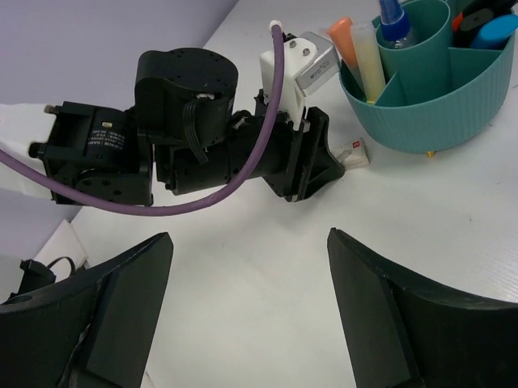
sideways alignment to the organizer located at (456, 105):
16.9 centimetres to the right
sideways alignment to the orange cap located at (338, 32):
8.1 centimetres to the right
